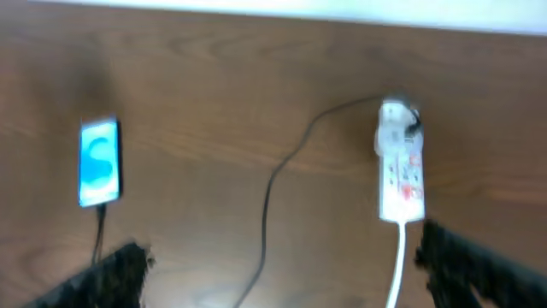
Query: What depth would a depth sensor at the camera report for the surface at (510, 256)? Round it.
Result: 42 cm
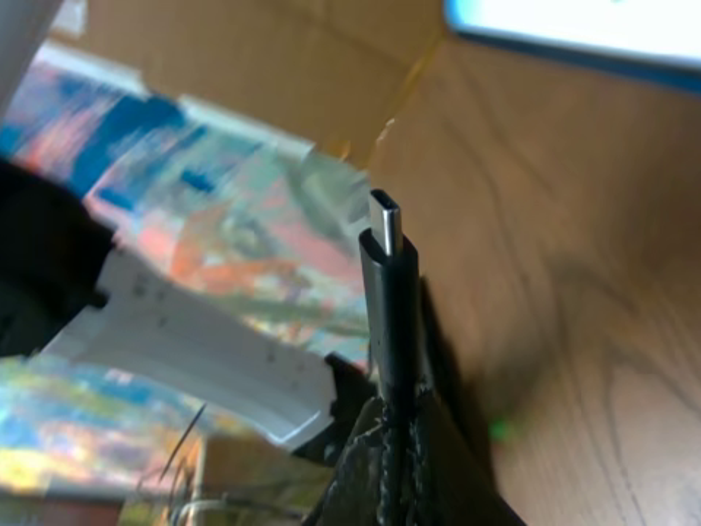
Query: What depth would a depth sensor at the camera report for the surface at (167, 85)? Round it.
Result: 78 cm
